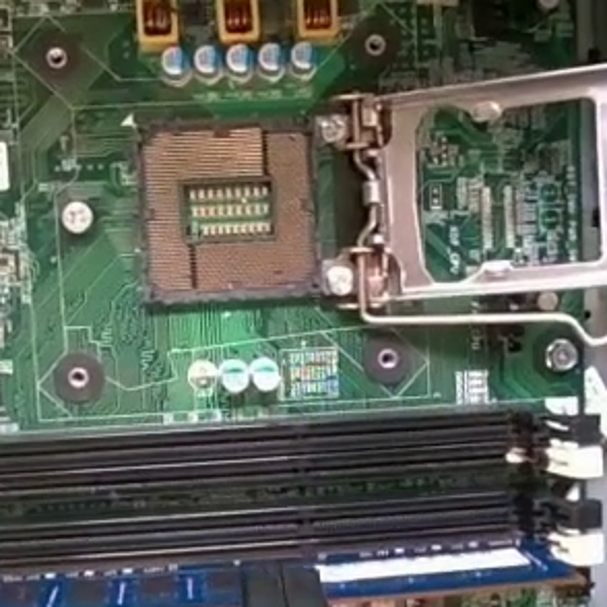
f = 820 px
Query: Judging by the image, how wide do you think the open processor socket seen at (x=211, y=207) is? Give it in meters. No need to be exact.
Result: 0.04m
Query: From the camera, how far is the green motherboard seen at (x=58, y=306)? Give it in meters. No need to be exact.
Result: 0.20m
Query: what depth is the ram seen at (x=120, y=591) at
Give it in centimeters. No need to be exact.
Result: 18cm
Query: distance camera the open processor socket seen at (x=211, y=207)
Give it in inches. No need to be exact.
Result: 8in
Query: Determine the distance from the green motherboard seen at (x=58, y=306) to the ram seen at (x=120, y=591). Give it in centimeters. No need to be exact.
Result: 7cm
